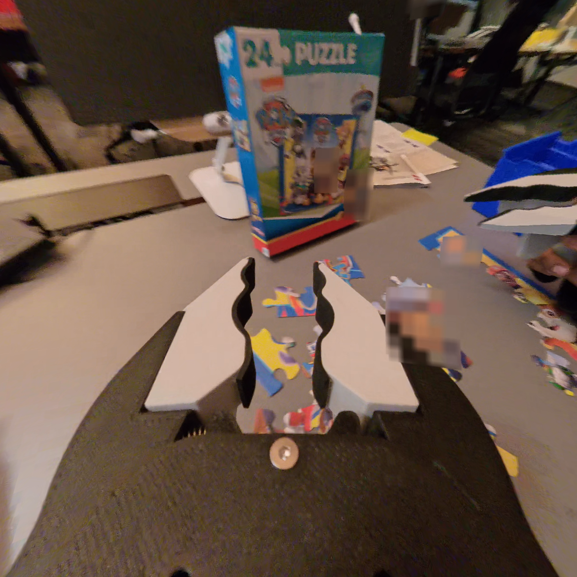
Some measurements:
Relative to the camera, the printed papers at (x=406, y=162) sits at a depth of 0.542 m.
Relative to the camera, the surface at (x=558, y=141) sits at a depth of 0.466 m.
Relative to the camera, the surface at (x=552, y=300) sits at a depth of 0.333 m.
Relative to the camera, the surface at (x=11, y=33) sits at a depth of 0.942 m.
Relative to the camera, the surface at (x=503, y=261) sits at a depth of 0.376 m.
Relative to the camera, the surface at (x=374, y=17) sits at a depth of 0.311 m.
